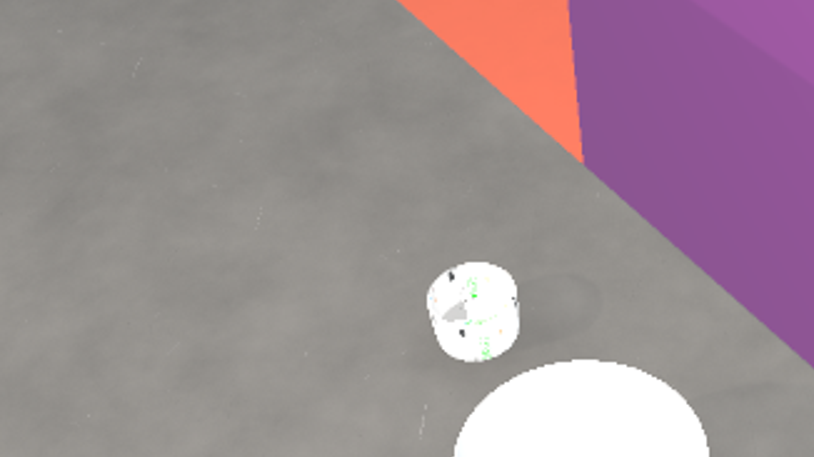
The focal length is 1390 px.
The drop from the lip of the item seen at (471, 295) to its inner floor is 3 cm.
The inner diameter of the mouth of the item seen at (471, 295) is 5 cm.
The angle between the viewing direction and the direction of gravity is 47°.
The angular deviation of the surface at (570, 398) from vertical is 6°.
